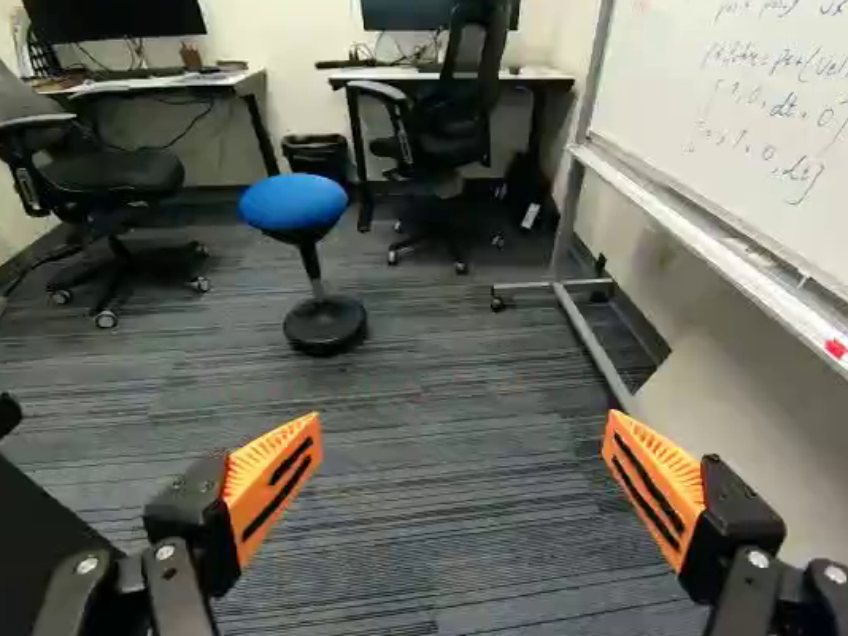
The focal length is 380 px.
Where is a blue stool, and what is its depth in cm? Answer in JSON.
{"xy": [297, 208], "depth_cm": 109.6}
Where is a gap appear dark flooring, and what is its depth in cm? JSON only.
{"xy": [462, 557], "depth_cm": 92.6}
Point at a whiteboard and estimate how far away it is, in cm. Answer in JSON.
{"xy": [777, 67], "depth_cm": 60.2}
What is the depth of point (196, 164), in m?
2.45
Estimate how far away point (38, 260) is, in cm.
184.3
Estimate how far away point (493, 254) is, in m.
2.09
